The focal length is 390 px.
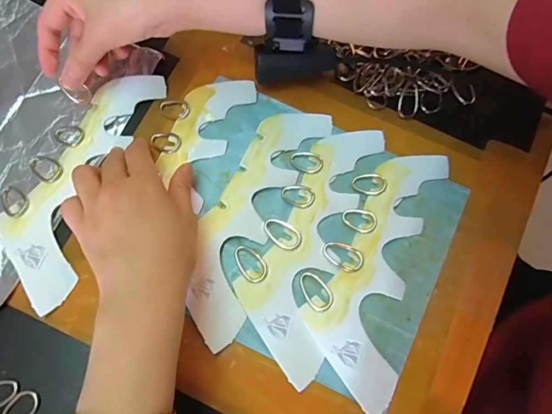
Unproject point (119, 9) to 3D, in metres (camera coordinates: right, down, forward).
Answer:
(-0.117, -0.148, 0.294)

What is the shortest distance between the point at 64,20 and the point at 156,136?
11.5cm

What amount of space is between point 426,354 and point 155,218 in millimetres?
235

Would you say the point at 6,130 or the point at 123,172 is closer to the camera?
the point at 123,172

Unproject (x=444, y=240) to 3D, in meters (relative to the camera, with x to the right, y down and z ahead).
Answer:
(0.146, 0.029, 0.339)

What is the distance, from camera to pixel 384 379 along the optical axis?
307mm

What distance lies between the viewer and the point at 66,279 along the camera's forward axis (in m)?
0.322

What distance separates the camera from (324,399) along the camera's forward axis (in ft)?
0.996

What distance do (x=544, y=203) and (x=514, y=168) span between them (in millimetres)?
921

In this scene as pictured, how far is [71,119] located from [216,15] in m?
0.167

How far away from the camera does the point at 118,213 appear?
0.265 meters

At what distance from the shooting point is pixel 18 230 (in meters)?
0.327

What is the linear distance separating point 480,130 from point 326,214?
17.1 cm

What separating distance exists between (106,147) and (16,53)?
0.137 m

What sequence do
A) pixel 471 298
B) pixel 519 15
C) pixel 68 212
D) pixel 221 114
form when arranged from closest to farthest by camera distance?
pixel 519 15 < pixel 68 212 < pixel 471 298 < pixel 221 114

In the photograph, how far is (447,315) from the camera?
0.323 metres

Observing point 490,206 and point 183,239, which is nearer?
point 183,239

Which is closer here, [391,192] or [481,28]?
[481,28]

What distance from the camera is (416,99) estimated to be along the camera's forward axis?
1.222ft

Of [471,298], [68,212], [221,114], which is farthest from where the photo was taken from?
[221,114]

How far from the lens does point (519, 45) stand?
25.6cm

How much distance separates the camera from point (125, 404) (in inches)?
8.33

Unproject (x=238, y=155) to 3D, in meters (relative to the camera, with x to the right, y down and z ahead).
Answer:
(-0.033, -0.046, 0.353)
